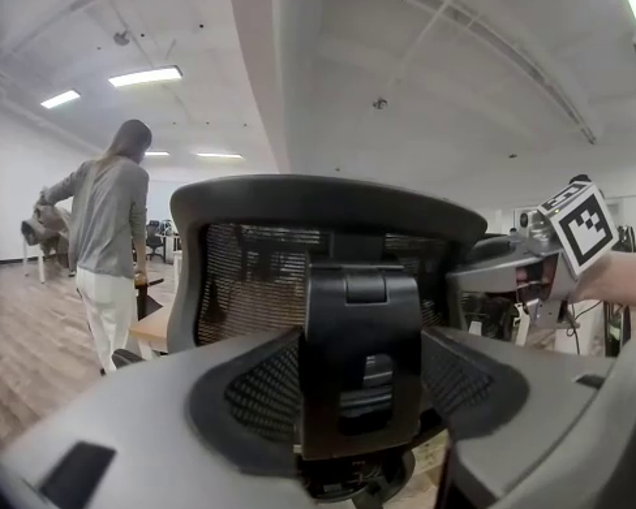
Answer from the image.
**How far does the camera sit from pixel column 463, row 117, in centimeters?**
228 cm

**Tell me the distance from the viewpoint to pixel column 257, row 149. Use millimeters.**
4817 mm

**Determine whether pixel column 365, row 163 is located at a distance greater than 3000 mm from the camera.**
Yes

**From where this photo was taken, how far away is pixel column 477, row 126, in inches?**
93 in

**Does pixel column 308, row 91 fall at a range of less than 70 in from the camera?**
No

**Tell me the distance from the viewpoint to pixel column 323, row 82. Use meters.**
2.24 m

